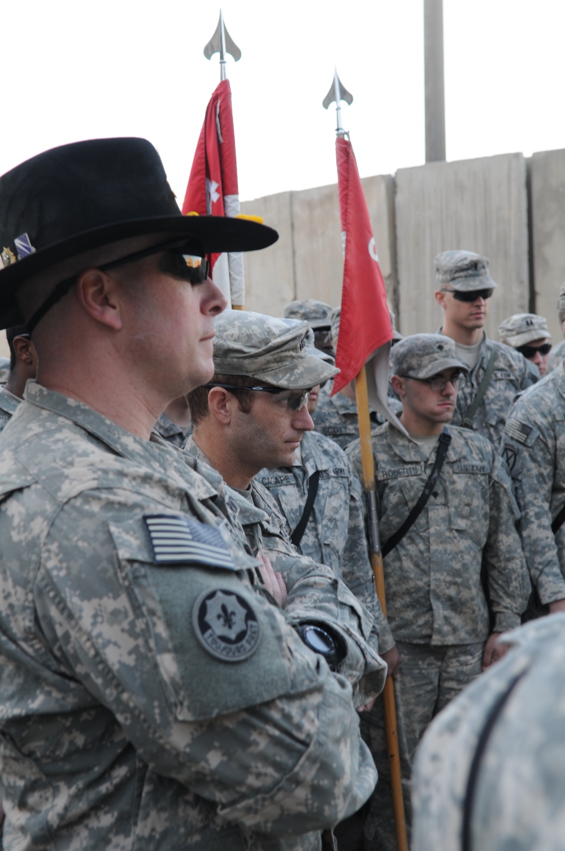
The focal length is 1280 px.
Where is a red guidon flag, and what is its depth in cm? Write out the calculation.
Location: (360, 292)
Opposite edges: (344, 139), (380, 412)
Apparent span = √((380 - 344)² + (412 - 139)²) = 275 px
Physical span ≈ 53.1 cm
Distance = focal length · physical span / apparent span = 1280 · 53.1 / 275 = 247.2 cm
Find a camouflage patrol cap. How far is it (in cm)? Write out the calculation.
Location: (267, 351)
Opposite edges: (216, 332), (335, 374)
Apparent span = √((335 - 216)² + (374 - 332)²) = 126 px
Physical span ≈ 16.6 cm
Distance = focal length · physical span / apparent span = 1280 · 16.6 / 126 = 168.6 cm
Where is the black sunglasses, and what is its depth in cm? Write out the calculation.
Location: (171, 265)
Opposite edges: (28, 319), (203, 251)
Apparent span = √((203 - 28)² + (319 - 251)²) = 188 px
Physical span ≈ 17.6 cm
Distance = focal length · physical span / apparent span = 1280 · 17.6 / 188 = 119.8 cm
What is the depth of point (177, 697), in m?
1.028
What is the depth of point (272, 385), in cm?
166.4
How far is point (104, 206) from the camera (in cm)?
117.3
